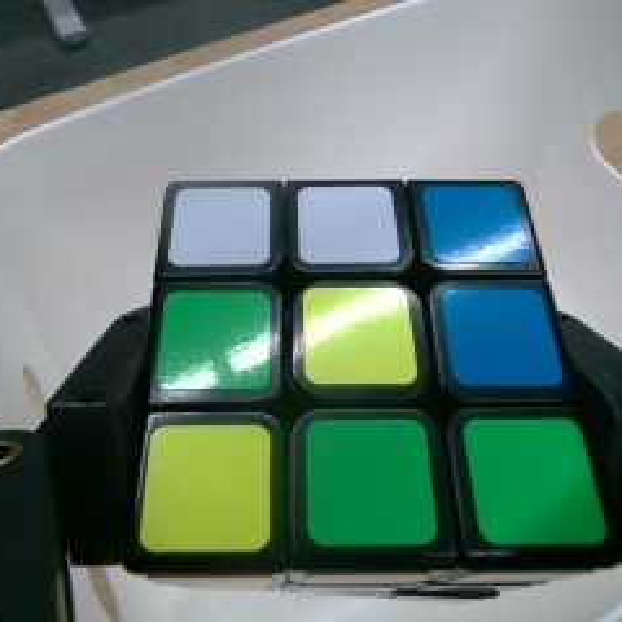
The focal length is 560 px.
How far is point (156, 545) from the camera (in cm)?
6.7
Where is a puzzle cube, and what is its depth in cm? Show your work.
Location: (361, 374)
Endpoints: (149, 377), (571, 377)
Size in the image = 571 − 149 = 422 px
True size ≈ 5.9 cm
Distance from the camera = focal length × true size / size in the image = 560 × 5.9 / 422 = 7.8 cm
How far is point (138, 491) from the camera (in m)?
0.07
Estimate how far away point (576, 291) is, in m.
0.29
